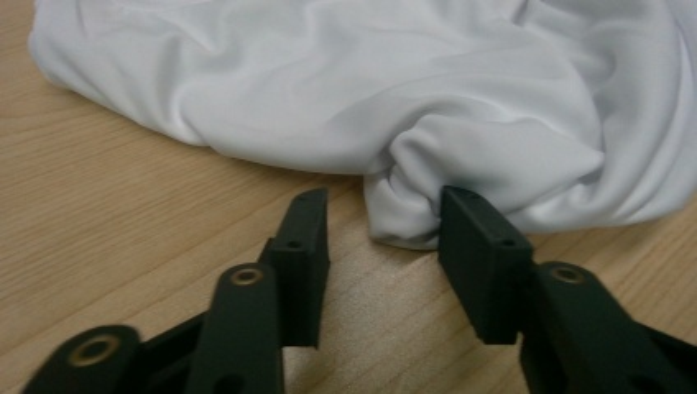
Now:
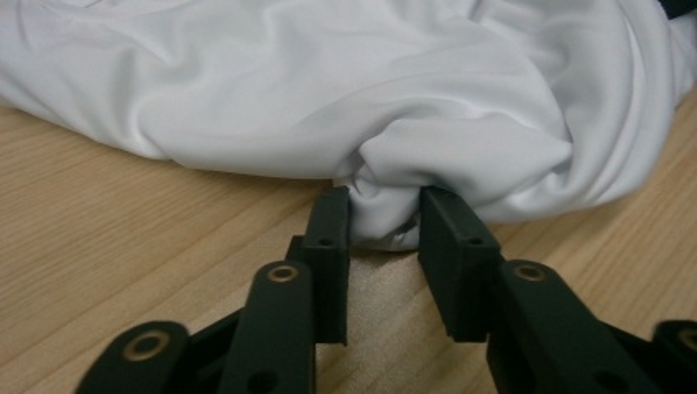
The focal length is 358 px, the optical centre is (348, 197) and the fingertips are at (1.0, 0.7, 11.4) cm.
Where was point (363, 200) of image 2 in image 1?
[393, 196]
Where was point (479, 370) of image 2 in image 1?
[505, 373]
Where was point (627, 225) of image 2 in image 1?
[670, 240]
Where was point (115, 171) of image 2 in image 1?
[157, 153]
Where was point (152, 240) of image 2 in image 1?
[188, 221]
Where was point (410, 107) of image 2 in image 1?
[440, 103]
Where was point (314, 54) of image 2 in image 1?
[352, 50]
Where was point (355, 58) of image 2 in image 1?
[396, 55]
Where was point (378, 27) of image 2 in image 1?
[419, 26]
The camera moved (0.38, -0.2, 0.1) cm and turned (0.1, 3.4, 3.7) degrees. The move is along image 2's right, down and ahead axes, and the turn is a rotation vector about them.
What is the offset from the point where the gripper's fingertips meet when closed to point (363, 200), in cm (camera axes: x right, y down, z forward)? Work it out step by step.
Same point in image 1: (393, 196)
Lens distortion: small
Corrected for the turn = (393, 196) rotated by (-0.1, -3.4, -3.7) degrees = (371, 194)
Parallax in x = 371 - 363 = 8 px, too small to triangulate
Depth ≈ 9.7 cm
Right of the camera = (x - centre x) · depth / focal length = (363 - 348) · 9.7 / 358 = 0.4 cm
Down from the camera = (y - centre y) · depth / focal length = (200 - 197) · 9.7 / 358 = 0.1 cm
Offset = (right, down, depth) - fingertips = (0.4, 0.1, 9.7) - (1.0, 0.7, 11.4) = (-0.6, -0.6, -1.7) cm
Between the fingers? maybe
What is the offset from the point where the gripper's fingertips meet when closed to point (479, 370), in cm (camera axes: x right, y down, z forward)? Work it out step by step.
Same point in image 1: (505, 373)
Lens distortion: small, but the point shifts too little to triangulate reliably
Depth ≈ 9.8 cm
Right of the camera = (x - centre x) · depth / focal length = (479 - 348) · 9.8 / 358 = 3.6 cm
Down from the camera = (y - centre y) · depth / focal length = (370 - 197) · 9.8 / 358 = 4.7 cm
Offset = (right, down, depth) - fingertips = (3.6, 4.7, 9.8) - (1.0, 0.7, 11.4) = (2.6, 4.0, -1.6) cm
Between the fingers? no
